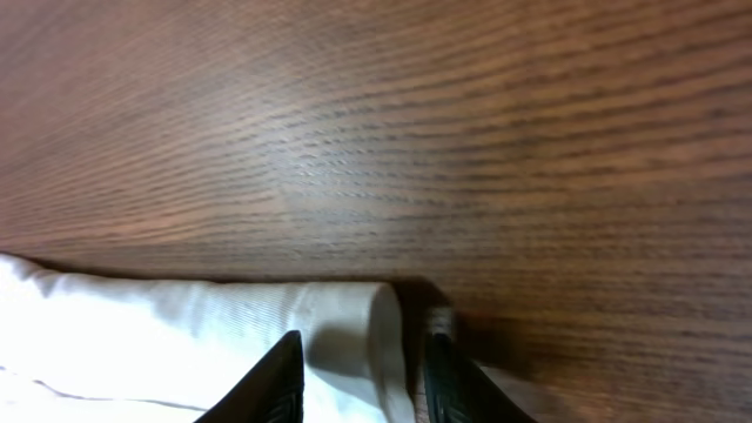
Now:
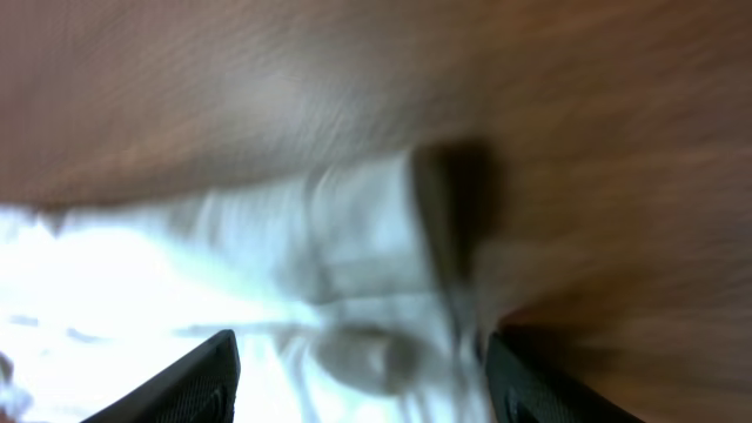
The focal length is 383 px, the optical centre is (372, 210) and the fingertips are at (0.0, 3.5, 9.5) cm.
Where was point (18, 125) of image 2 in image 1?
[24, 182]
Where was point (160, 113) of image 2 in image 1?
[160, 201]
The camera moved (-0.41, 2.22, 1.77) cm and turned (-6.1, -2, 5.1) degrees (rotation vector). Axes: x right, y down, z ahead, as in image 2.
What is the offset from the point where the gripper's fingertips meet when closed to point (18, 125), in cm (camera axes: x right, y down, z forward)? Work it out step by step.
Same point in image 1: (24, 182)
Lens distortion: small
With the camera's turn undone = (24, 182) rotated by (6.1, 2, -5.1) degrees = (42, 172)
Shift in y = 172 - 125 = 47 px
Pixels from centre = 172 - 210 = -38 px
Depth = (focal length * move down - pixels from centre * move ahead) / shift = (383 * 2.22 - (-38) * 1.77) / 47 = (850.26 - (-67.26)) / 47 = 917.52 / 47 = 19.5 cm
Right of the camera ≈ -18.3 cm
Down from the camera ≈ -4.4 cm
From the fingertips = (right, down, depth) - fingertips = (-18.3, -4.4, 19.5) - (0.0, 3.5, 9.5) = (-18.3, -7.9, 10.0) cm
Between the fingers? no
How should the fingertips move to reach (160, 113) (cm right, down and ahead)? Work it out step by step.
Same point in image 1: (160, 201)
Lens distortion: small
With the camera's turn undone = (160, 201) rotated by (6.1, 2, -5.1) degrees = (174, 179)
Shift in y = 179 - 113 = 66 px
Pixels from centre = 179 - 210 = -31 px
Depth = (focal length * move down - pixels from centre * move ahead) / shift = (383 * 2.22 - (-31) * 1.77) / 66 = (850.26 - (-54.87)) / 66 = 905.13 / 66 = 13.7 cm
Right of the camera = (x - centre x) * depth / focal length = (160 - 372) * 13.7 / 383 = -7.6 cm
Down from the camera = (y - centre y) * depth / focal length = (113 - 210) * 13.7 / 383 = -3.5 cm
From the fingertips = (right, down, depth) - fingertips = (-7.6, -3.5, 13.7) - (0.0, 3.5, 9.5) = (-7.6, -7.0, 4.2) cm
Between the fingers? no
